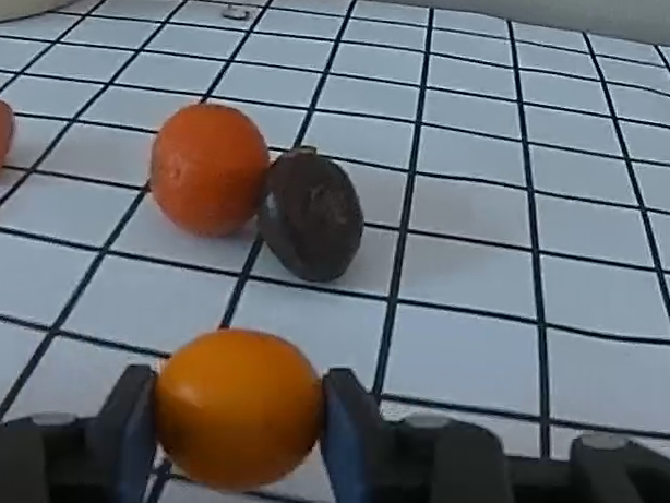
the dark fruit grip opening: 3 cm
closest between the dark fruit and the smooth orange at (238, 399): the smooth orange
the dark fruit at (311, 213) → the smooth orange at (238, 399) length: 13 cm
